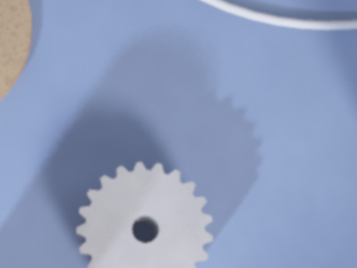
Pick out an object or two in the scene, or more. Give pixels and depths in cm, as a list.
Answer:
- gear (169, 222): 21.7 cm

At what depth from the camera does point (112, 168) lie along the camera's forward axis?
0.240 metres

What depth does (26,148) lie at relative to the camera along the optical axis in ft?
0.779

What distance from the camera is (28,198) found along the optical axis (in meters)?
0.232

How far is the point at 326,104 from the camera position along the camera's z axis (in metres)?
0.259

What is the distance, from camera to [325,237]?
0.803 feet
